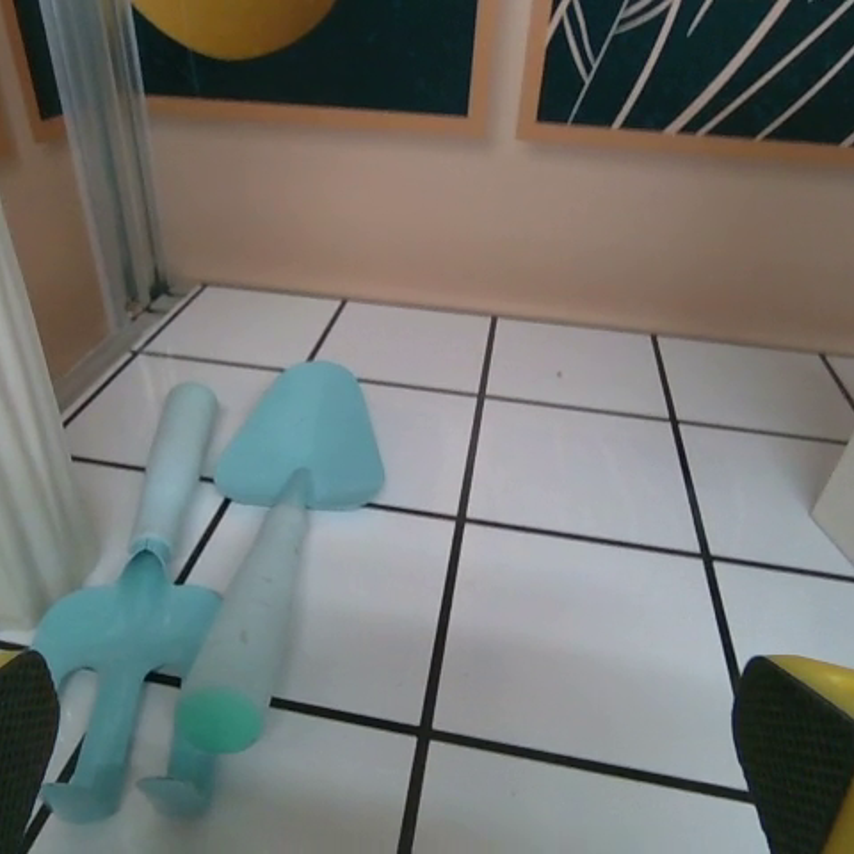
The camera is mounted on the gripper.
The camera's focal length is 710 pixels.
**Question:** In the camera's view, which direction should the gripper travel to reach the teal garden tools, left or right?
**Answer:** Left

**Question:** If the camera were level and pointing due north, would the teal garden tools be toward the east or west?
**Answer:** West

